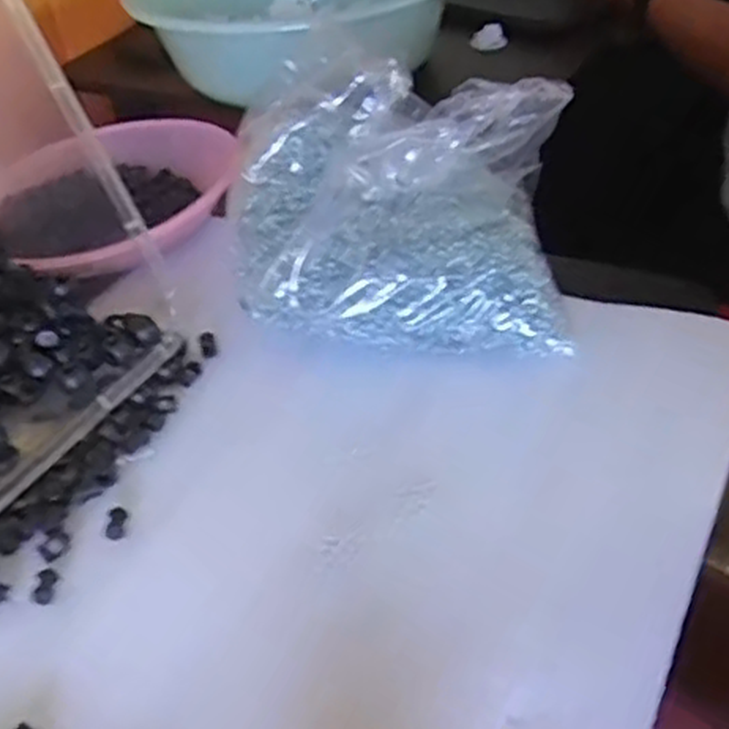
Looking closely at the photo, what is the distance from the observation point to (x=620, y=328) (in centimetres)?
46.4

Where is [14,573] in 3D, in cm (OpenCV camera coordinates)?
(-15.2, 9.0, 38.9)

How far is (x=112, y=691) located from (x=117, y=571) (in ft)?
0.187

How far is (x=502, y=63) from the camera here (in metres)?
0.814

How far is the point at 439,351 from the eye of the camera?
460 mm

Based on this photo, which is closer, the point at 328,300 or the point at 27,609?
the point at 27,609

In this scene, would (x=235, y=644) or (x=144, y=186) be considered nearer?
(x=235, y=644)

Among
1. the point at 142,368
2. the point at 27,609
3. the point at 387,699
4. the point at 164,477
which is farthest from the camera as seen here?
the point at 142,368

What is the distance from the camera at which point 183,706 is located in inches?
12.89

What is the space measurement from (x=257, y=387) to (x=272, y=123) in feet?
0.550

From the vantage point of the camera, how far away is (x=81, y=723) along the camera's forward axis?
33.2cm

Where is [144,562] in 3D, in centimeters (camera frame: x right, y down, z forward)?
(-9.4, 8.4, 38.3)

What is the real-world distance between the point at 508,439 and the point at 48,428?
22.9cm

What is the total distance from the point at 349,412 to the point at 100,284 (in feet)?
0.557

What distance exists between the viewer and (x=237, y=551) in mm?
377

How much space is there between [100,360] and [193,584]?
0.481 feet

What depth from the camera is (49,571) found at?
38.7cm

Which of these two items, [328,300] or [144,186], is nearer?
[328,300]

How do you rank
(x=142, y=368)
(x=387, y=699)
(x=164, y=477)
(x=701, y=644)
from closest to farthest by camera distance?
(x=387, y=699) < (x=164, y=477) < (x=142, y=368) < (x=701, y=644)

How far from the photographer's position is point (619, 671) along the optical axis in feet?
1.109

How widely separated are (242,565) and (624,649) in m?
0.155

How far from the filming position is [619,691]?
13.09 inches

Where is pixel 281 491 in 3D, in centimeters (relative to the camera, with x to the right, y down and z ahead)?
(-3.8, 5.7, 40.3)
